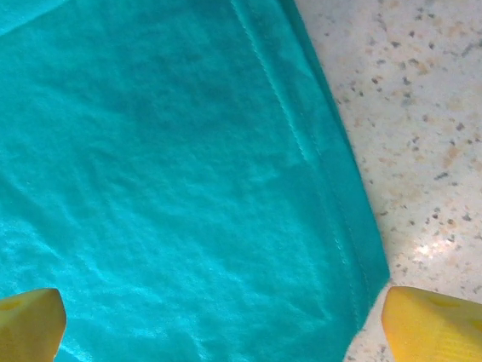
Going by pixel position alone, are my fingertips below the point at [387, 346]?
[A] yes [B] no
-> B
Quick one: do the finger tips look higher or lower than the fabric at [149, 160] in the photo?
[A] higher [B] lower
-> B
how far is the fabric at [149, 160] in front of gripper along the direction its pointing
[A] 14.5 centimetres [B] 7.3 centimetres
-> B
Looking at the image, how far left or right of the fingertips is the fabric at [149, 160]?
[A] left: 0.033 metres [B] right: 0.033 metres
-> A
